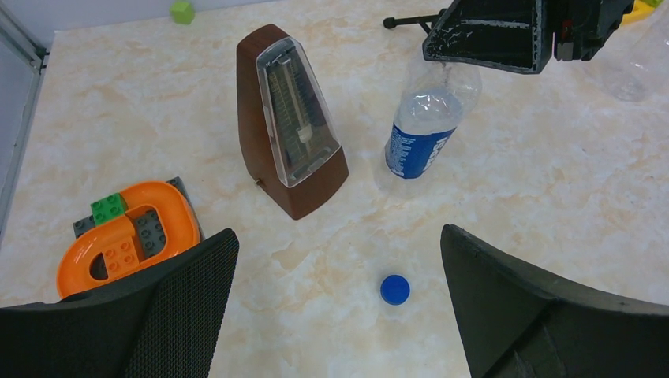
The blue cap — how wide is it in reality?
about 30 mm

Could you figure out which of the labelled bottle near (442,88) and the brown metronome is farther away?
the brown metronome

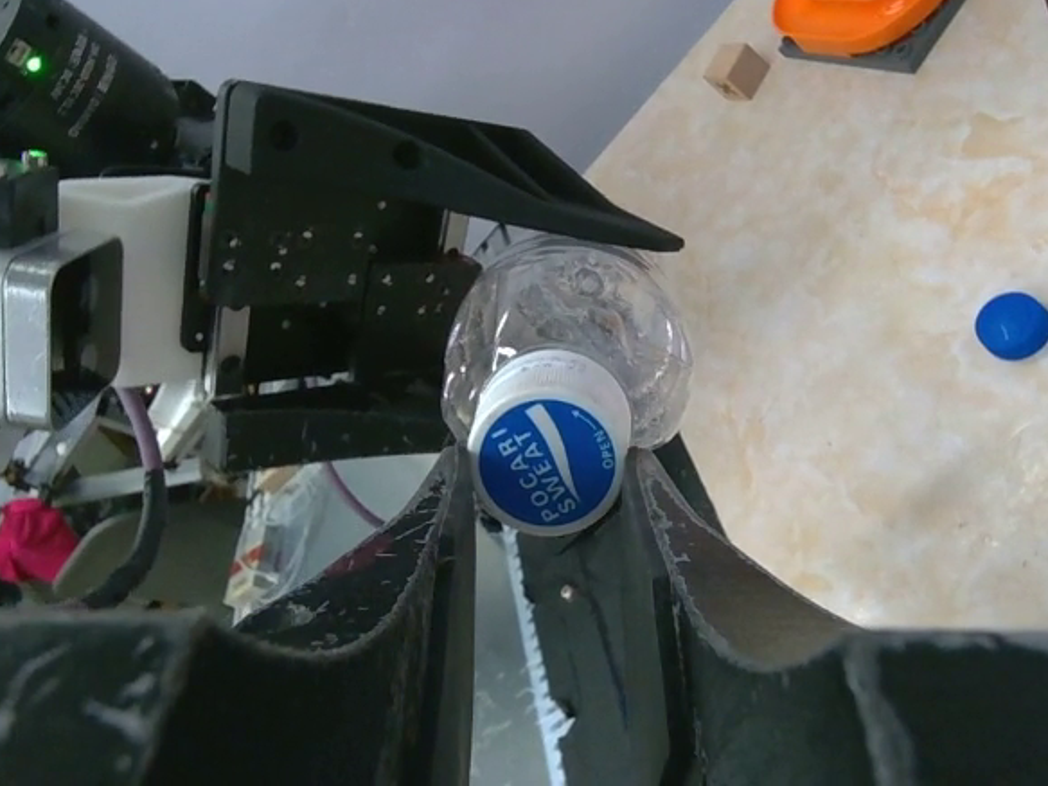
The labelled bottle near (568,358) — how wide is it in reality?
about 58 mm

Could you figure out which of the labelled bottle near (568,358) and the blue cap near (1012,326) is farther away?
the blue cap

